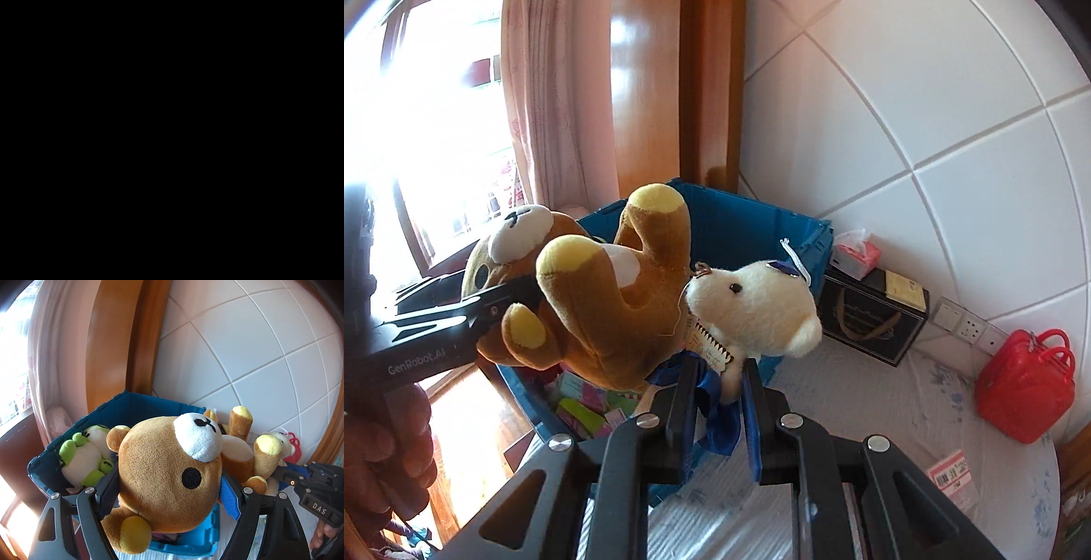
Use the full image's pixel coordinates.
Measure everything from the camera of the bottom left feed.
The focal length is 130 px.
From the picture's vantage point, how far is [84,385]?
0.880 meters

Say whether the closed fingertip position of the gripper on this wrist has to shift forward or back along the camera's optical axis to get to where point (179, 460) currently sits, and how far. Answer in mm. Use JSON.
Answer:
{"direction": "back", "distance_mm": 35}

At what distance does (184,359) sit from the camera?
658mm

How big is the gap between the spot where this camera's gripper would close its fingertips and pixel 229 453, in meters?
0.068

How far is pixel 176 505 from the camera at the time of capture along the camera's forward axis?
8.7 centimetres

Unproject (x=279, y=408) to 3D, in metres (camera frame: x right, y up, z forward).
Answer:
(0.723, 0.119, 0.637)

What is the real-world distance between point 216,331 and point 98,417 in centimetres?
70.2

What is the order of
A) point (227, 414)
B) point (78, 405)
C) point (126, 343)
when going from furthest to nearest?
point (78, 405), point (227, 414), point (126, 343)

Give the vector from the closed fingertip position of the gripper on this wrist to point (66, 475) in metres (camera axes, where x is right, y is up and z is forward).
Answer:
(-0.235, -0.077, 0.087)

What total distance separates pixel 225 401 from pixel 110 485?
76.2cm

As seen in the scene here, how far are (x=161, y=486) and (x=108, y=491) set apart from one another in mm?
39

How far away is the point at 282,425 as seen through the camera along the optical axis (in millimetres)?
678

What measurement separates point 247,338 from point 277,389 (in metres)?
0.356

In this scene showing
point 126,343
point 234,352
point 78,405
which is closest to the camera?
point 126,343

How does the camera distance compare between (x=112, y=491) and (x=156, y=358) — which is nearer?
(x=112, y=491)

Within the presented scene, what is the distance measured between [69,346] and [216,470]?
1.329 meters

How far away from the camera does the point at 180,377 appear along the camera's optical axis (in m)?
0.713

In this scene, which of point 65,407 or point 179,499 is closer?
point 179,499

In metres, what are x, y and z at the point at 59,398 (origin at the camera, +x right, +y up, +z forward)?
(-1.112, 0.291, 0.969)

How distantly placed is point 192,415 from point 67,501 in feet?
0.402

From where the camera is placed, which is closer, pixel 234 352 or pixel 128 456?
pixel 128 456

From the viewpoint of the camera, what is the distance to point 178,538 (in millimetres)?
263

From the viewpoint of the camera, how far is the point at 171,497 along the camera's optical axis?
0.088 metres

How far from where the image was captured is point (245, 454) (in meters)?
0.132

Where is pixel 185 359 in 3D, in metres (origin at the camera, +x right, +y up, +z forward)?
(0.087, 0.371, 0.656)

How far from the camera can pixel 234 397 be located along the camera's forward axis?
0.695 metres

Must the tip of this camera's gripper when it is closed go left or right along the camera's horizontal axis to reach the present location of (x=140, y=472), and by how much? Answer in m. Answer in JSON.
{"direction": "left", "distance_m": 0.022}
